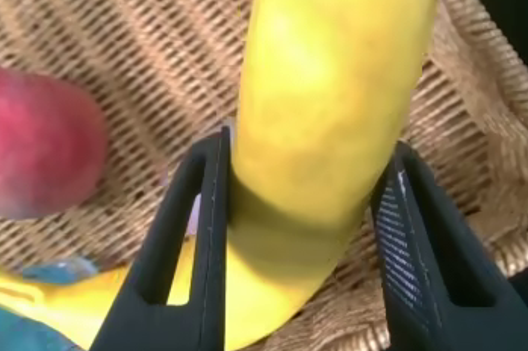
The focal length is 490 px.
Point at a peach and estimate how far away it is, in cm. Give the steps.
Pixel: (21, 136)
Edge pixels: (7, 216), (34, 74)
Span in pixels = √((34 - 7)² + (216 - 74)²) = 145 px
True span ≈ 6.2 cm
Distance = focal length × true span / span in pixels = 490 × 6.2 / 145 = 21.0 cm
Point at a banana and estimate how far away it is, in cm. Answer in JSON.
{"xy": [333, 108], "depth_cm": 9.7}
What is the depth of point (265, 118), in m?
0.104
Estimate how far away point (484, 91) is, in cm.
18.5
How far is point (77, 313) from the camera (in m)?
0.157
